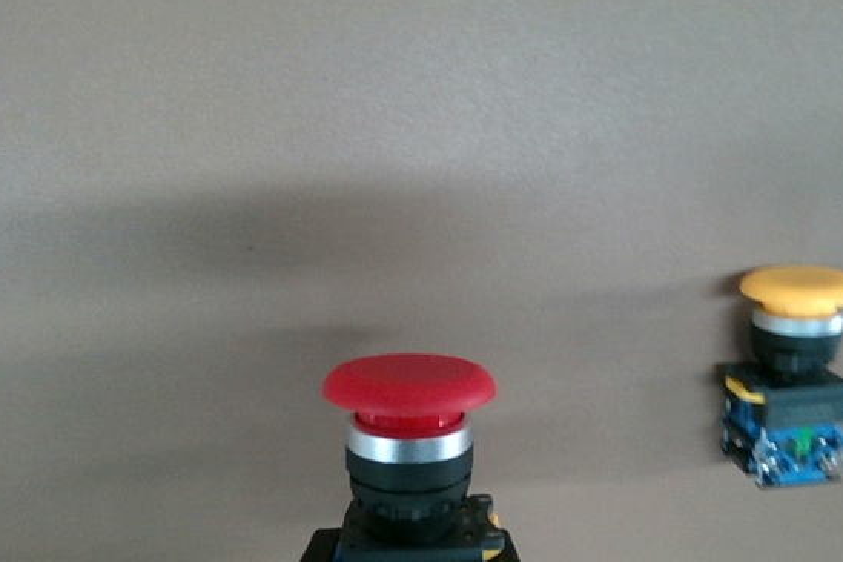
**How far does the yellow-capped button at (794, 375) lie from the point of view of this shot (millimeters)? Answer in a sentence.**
The distance between the lens and the yellow-capped button at (794, 375) is 208 millimeters.

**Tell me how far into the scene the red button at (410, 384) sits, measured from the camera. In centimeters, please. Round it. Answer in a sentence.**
The red button at (410, 384) sits 13 centimeters from the camera.

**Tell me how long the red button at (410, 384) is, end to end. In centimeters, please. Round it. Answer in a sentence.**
Tip to tip, the red button at (410, 384) measures about 4 centimeters.

